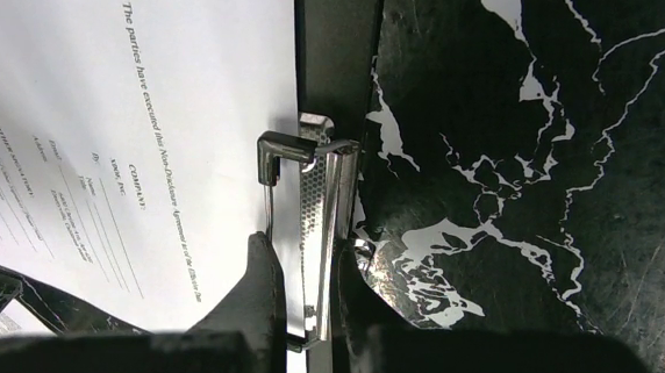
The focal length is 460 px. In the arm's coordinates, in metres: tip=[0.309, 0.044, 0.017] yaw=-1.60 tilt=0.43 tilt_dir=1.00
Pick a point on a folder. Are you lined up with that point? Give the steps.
Folder: pixel (336, 12)
Where the gripper would land: (316, 242)
Error right in the image: about 0.006 m
Error up in the image: about 0.075 m
Image right, in the arm's axes = (cos(yaw), sin(yaw)) = (cos(-1.60), sin(-1.60)) = (-0.029, -1.000)
Image up, in the arm's axes = (-sin(yaw), cos(yaw)) = (1.000, -0.029)
Move = error right * image right + error up * image up = 0.006 * (-0.029, -1.000) + 0.075 * (1.000, -0.029) = (0.075, -0.008) m
Target = tip + move = (0.309, 0.044) + (0.075, -0.008) = (0.384, 0.036) m
Length of the move = sqrt(0.075^2 + (-0.008)^2) = 0.075 m
Lined up (within 0.02 m)? 0.075 >= 0.02, so no
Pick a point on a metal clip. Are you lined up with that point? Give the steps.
Metal clip: pixel (313, 187)
Where the gripper would land: (316, 242)
Error right in the image: about 0.000 m
Error up in the image: about 0.024 m
Image right, in the arm's axes = (cos(yaw), sin(yaw)) = (cos(-1.60), sin(-1.60)) = (-0.029, -1.000)
Image up, in the arm's axes = (-sin(yaw), cos(yaw)) = (1.000, -0.029)
Move = error right * image right + error up * image up = 0.000 * (-0.029, -1.000) + 0.024 * (1.000, -0.029) = (0.024, -0.001) m
Target = tip + move = (0.309, 0.044) + (0.024, -0.001) = (0.333, 0.043) m
Length of the move = sqrt(0.024^2 + (-0.001)^2) = 0.024 m
Lined up (within 0.02 m)? 0.024 >= 0.02, so no
